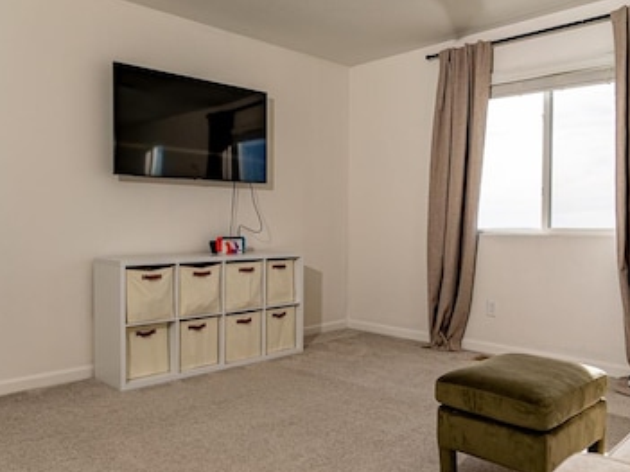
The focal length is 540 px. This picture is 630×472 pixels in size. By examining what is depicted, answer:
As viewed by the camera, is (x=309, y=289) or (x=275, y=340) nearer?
(x=275, y=340)

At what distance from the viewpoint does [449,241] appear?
428 cm

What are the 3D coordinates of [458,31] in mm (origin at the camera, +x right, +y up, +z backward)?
(1120, 1604, -4264)

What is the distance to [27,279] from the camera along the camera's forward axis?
3.19 metres

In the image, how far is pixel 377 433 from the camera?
101 inches

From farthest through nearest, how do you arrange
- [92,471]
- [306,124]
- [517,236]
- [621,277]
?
1. [306,124]
2. [517,236]
3. [621,277]
4. [92,471]

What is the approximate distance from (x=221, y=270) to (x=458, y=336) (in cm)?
195

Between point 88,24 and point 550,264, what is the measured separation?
140 inches

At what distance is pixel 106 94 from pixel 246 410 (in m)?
2.24

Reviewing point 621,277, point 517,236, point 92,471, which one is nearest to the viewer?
point 92,471

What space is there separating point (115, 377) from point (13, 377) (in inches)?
23.0

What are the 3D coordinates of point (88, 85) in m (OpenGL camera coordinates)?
(-1.48, 0.98, -3.45)

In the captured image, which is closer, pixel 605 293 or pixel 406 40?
pixel 605 293

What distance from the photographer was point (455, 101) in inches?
169

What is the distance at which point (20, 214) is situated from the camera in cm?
316

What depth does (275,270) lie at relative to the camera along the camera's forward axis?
4.05m

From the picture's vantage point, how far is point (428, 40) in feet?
14.7

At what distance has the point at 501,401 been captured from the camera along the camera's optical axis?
74.2 inches

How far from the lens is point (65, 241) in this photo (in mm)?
3358

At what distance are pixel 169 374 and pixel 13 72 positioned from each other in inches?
81.2

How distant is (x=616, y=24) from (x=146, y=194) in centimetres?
330

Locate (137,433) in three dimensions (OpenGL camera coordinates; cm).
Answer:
(-85, -94, -253)

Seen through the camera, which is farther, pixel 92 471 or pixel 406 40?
pixel 406 40
